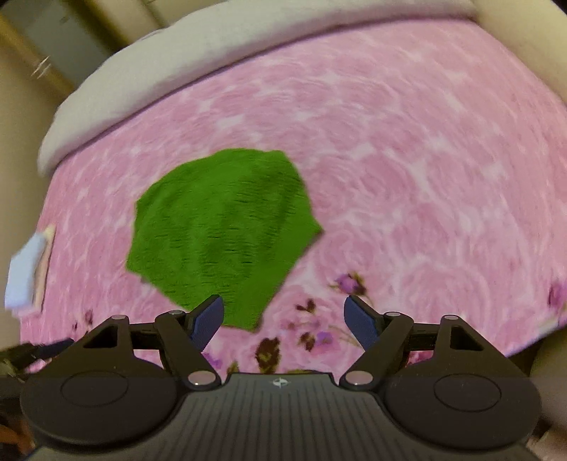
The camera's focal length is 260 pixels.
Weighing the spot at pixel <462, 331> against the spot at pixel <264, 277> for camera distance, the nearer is the spot at pixel <462, 331>.
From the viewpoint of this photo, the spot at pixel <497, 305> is 300 millimeters away.
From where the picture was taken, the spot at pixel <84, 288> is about 569 millimeters away.
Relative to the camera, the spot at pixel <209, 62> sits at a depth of 688 millimeters.
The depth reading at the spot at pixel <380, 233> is 406 millimeters.
